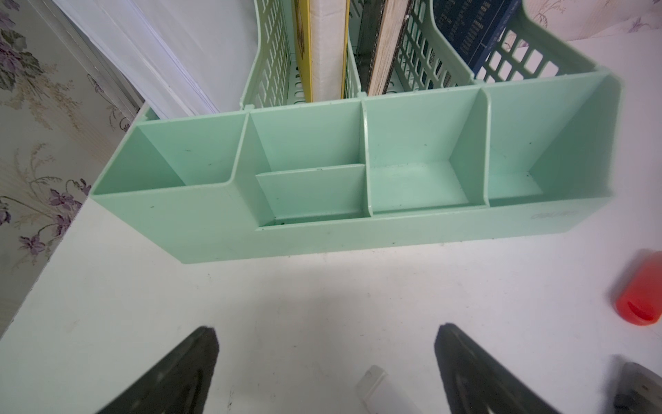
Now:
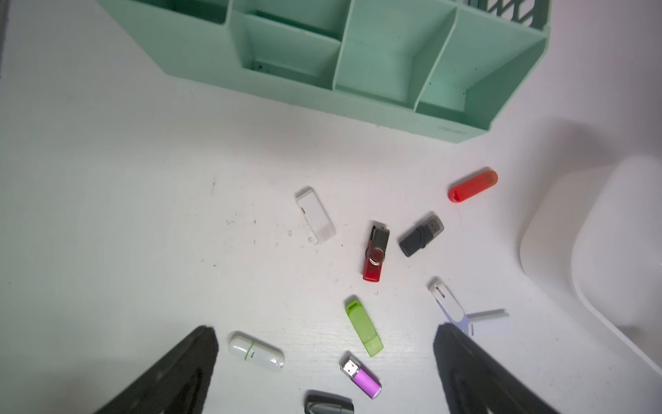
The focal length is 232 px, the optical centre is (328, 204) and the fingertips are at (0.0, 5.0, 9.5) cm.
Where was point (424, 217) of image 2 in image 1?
[613, 373]
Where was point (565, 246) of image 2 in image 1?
out of view
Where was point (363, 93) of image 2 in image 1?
[410, 209]
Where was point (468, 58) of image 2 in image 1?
[517, 135]
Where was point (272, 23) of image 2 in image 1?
[284, 172]
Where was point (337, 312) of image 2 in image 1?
out of view
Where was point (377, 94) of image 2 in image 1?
[427, 206]
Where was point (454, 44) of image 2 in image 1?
[496, 124]
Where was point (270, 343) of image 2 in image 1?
out of view
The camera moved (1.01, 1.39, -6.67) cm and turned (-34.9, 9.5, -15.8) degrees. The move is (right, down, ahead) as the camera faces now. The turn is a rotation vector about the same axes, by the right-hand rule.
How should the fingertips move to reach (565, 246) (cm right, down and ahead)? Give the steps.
Match in image 1: out of view, so can't triangulate
Depth by eye: about 22.7 cm
Right of the camera: about 23.3 cm
Down from the camera: about 3.8 cm
Offset = (right, down, depth) - fingertips = (23.3, 3.8, 22.7) - (0.0, 5.0, 9.5) = (23.3, -1.2, 13.2) cm
Between the fingers? no
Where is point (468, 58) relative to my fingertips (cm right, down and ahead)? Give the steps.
Match in image 1: (517, 135)
Lens distortion: small
With the camera's turn undone = (517, 135) rotated by (34.9, -9.5, 15.8) degrees = (547, 24)
Shift in x = 547 - 468 = 79 px
Pixels from centre = 547 - 328 = 219 px
Depth = (focal length * move right - pixels from centre * move ahead) / shift = (232 * 1.01 - 219 * (-6.67)) / 79 = (234.32 - (-1460.73)) / 79 = 1695.05 / 79 = 21.5 cm
Right of the camera: about 13.1 cm
Down from the camera: about -12.7 cm
Offset = (right, down, depth) - fingertips = (13.1, -12.7, 21.5) - (0.0, 5.0, 9.5) = (13.1, -17.7, 12.0) cm
Between the fingers? no
